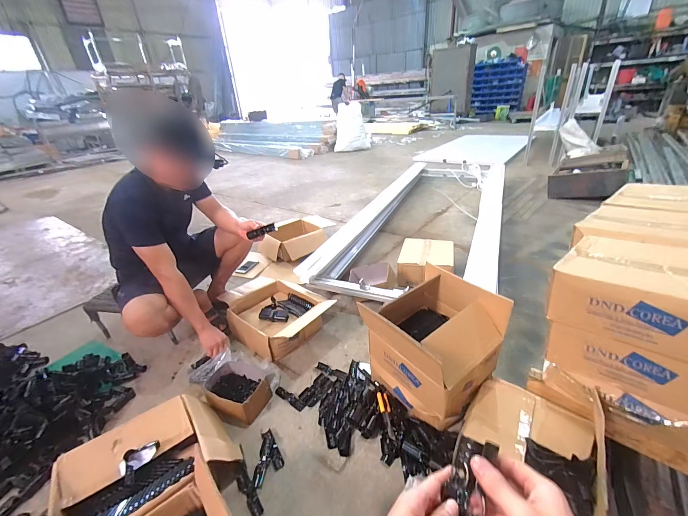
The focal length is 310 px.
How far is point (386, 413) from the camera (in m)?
0.964
